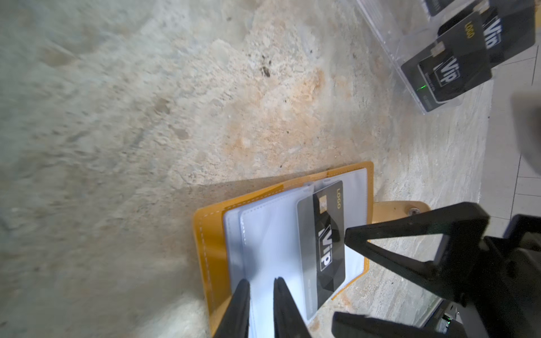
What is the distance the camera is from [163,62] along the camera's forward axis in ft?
0.262

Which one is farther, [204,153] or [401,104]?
[401,104]

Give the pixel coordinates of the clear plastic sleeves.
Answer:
(262, 292)

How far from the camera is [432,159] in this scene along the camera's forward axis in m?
0.260

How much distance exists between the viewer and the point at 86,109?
69 millimetres

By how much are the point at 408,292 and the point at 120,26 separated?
0.379m

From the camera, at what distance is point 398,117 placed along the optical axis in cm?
19.6

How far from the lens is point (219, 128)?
0.312ft

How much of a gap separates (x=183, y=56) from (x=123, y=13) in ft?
0.075

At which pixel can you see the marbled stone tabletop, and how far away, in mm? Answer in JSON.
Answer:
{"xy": [147, 102], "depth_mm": 78}

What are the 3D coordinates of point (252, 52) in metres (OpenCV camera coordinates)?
(-0.005, -0.063, 0.101)

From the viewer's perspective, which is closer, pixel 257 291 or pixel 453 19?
pixel 257 291

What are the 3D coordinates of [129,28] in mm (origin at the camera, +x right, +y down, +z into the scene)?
(-51, -54, 73)

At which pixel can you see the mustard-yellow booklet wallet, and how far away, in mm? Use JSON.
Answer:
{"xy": [210, 248], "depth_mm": 94}

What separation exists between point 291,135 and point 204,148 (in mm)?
56

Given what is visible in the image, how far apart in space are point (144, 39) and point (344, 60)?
13.0 centimetres

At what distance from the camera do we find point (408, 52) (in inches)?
7.33

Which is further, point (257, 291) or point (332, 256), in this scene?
point (332, 256)

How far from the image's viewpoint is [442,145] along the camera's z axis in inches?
10.88

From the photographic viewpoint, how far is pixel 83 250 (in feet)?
0.235
